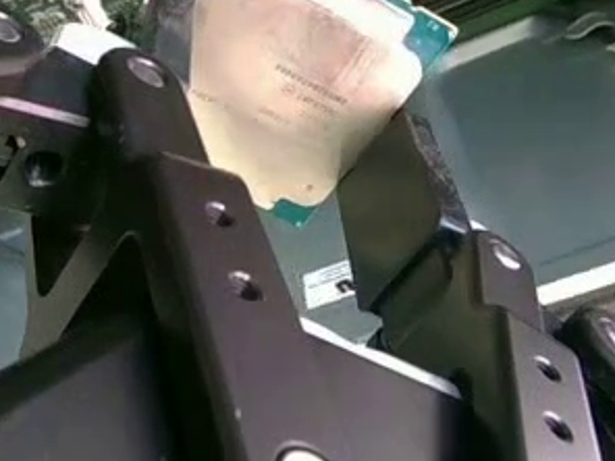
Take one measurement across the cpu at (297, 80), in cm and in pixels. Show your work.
Real size: about 4.0 cm
Edges: (192, 18), (378, 128)
Size in pixels = sqrt((378 - 192)^2 + (128 - 18)^2) = 216 px
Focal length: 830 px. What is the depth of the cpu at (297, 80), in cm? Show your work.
Depth = focal length * real size / size in pixels = 830 * 4.0 / 216 = 15.4 cm
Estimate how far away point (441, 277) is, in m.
0.12
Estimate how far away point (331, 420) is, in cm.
6.9
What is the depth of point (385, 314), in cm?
12.8
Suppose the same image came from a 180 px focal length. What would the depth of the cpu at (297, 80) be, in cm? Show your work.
Depth = focal length * real size / size in pixels = 180 * 4.0 / 216 = 3.3 cm
